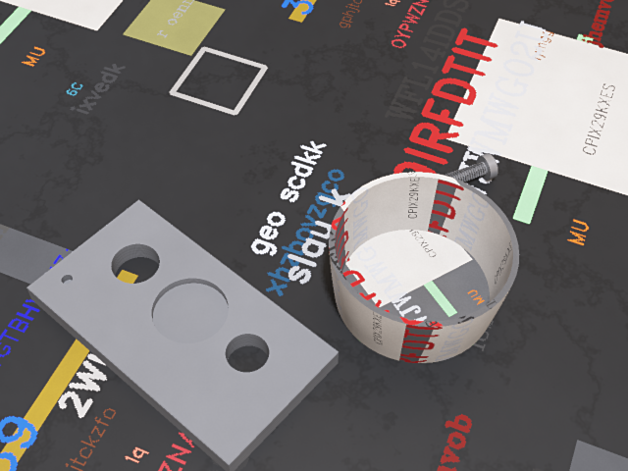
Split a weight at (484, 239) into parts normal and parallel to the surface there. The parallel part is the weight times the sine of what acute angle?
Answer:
84°
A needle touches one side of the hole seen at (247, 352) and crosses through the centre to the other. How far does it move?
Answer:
22 millimetres
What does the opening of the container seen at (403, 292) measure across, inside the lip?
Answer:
88 millimetres
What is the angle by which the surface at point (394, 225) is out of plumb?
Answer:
8°
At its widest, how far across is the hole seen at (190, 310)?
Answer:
39 millimetres
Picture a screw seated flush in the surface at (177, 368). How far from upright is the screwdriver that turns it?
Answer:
0°
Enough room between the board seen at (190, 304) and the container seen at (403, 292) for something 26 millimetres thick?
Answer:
no
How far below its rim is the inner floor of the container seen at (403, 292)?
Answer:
41 millimetres
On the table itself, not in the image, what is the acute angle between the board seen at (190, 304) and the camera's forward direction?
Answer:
51°
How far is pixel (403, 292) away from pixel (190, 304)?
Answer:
112 millimetres
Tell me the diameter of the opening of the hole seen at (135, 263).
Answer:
25 millimetres
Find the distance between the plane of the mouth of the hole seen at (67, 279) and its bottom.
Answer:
5 millimetres
